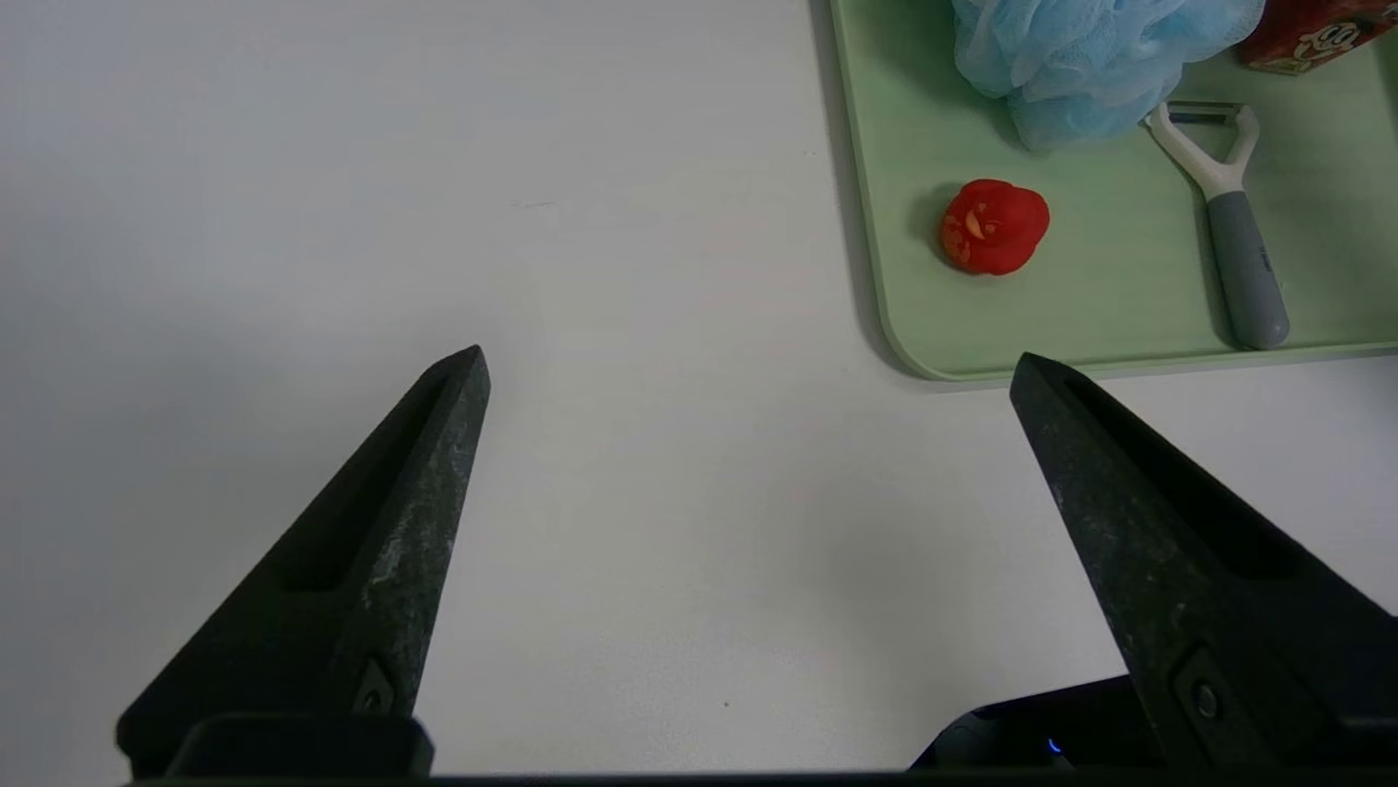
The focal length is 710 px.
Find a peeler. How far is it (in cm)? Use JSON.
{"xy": [1259, 320], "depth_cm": 35.3}
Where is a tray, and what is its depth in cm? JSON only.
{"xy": [1109, 304], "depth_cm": 35.6}
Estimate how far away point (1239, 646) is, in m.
0.072
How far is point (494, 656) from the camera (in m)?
0.266
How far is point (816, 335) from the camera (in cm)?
31.9
